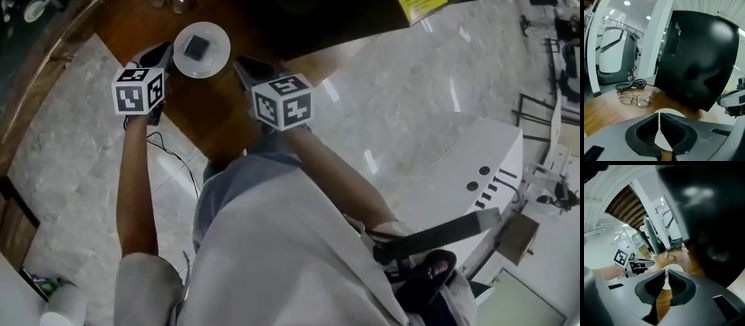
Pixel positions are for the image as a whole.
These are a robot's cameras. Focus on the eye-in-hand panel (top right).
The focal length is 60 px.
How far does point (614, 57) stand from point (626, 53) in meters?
0.327

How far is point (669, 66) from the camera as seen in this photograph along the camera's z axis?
1.380ft

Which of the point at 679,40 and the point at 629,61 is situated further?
the point at 629,61

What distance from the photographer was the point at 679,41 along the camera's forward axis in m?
0.350

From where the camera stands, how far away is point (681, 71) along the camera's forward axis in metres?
0.394

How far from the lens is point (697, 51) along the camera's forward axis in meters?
0.324

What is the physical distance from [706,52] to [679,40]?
18.6cm

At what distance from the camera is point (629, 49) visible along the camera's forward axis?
49.21 inches

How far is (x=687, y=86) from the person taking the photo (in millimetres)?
397

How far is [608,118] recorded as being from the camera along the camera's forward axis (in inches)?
7.21

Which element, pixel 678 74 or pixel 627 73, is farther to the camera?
pixel 627 73

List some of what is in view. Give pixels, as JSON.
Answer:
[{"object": "plate", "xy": [671, 111]}]

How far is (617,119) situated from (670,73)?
17.26 inches

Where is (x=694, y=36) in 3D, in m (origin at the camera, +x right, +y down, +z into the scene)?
(0.194, -0.278, 0.307)

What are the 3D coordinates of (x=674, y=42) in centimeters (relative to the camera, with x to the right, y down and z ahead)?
(7.1, -25.8, 36.7)

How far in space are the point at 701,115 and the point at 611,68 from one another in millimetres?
1872

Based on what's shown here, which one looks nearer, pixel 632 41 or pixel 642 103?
pixel 642 103

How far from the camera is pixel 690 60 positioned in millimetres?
355
